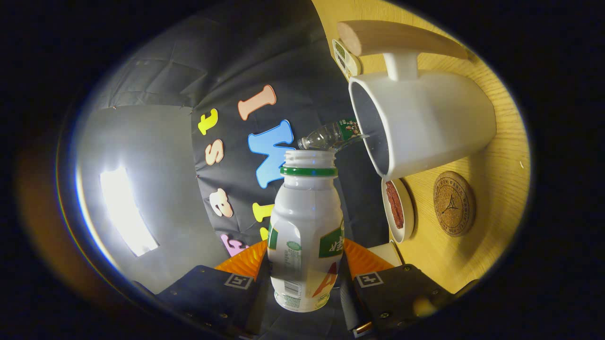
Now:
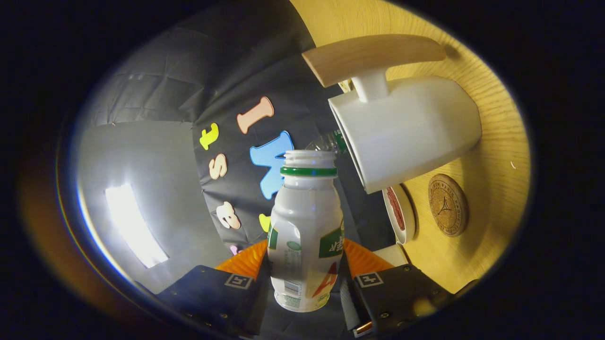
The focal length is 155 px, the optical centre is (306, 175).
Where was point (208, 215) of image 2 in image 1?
[200, 202]
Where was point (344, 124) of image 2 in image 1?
[375, 99]
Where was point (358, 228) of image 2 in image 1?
[352, 224]
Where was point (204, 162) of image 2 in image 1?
[201, 147]
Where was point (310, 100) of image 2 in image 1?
[313, 92]
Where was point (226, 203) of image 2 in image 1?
[219, 190]
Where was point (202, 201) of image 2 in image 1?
[195, 187]
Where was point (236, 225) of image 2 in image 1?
[228, 214]
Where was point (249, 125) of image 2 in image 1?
[250, 112]
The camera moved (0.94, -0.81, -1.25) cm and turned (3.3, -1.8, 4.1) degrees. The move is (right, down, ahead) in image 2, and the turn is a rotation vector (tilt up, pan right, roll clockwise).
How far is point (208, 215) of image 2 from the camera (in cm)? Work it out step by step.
Match in image 1: (200, 202)
Lens distortion: too large to triangulate
Depth ≈ 112.9 cm
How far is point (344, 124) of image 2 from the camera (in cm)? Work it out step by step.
Match in image 1: (375, 99)
Lens distortion: too large to triangulate
Depth ≈ 6.4 cm
